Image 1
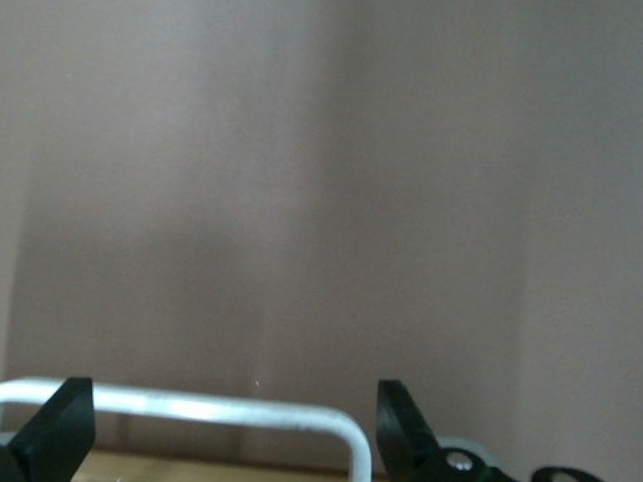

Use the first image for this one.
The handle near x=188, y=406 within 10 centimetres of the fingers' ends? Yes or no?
Yes.

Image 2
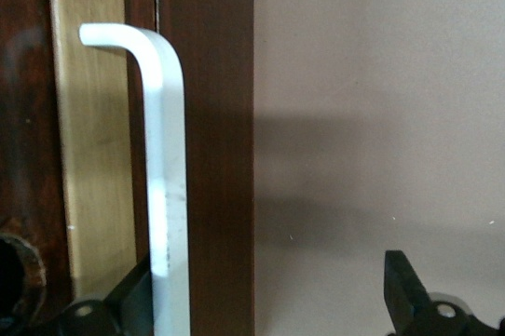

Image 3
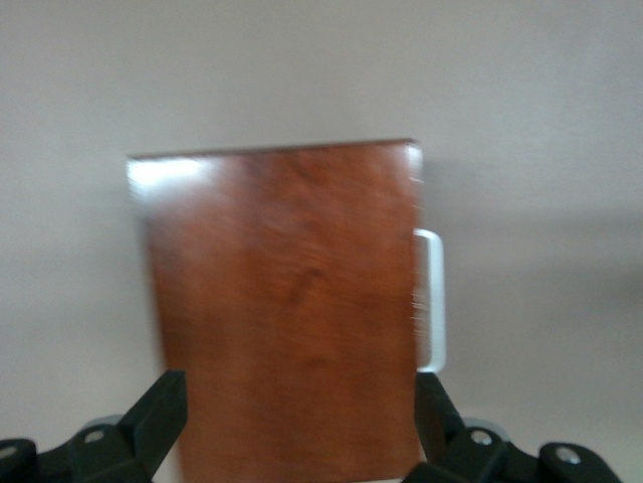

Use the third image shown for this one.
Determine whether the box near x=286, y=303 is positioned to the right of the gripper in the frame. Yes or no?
No.

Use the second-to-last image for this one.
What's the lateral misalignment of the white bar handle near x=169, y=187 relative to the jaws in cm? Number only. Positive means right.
-3.3

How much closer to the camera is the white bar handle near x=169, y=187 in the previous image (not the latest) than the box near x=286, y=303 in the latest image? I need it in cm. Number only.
25.3

